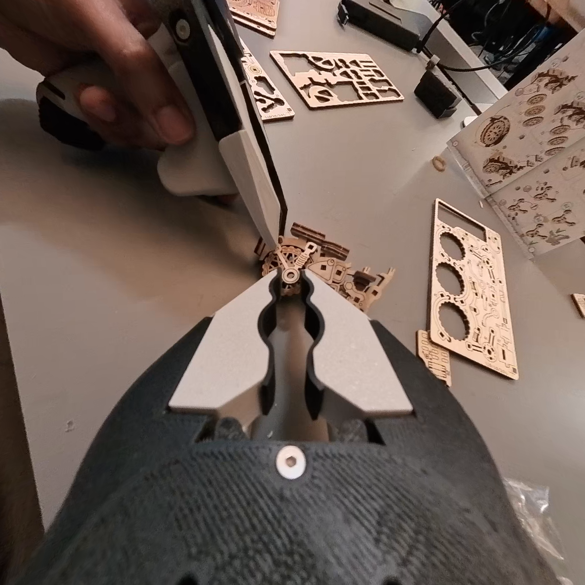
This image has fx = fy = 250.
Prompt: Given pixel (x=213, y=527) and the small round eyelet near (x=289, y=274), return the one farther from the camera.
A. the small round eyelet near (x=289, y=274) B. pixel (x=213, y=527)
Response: A.

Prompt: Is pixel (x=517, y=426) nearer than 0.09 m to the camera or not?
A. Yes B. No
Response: B.

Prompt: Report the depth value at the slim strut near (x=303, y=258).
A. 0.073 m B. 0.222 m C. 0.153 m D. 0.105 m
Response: C.

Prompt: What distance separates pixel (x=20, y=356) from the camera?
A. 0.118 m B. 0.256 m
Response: A.

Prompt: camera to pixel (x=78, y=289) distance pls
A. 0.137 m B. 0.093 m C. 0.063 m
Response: A.

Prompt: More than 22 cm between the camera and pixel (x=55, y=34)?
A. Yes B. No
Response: B.

